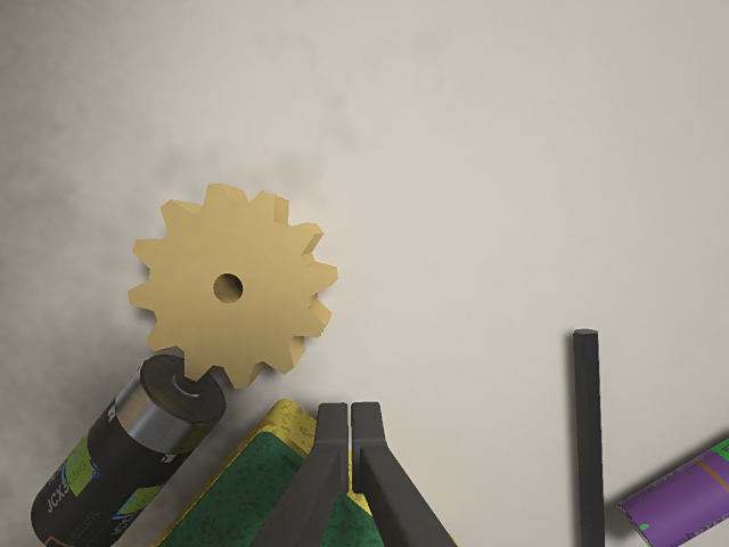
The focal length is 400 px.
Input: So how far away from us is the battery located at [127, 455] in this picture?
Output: About 99 mm.
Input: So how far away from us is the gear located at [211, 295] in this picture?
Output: About 104 mm.
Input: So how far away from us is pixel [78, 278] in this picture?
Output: About 122 mm.
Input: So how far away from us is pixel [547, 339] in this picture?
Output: About 117 mm.
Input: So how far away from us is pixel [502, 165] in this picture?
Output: About 112 mm.
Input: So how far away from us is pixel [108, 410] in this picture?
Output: About 103 mm.
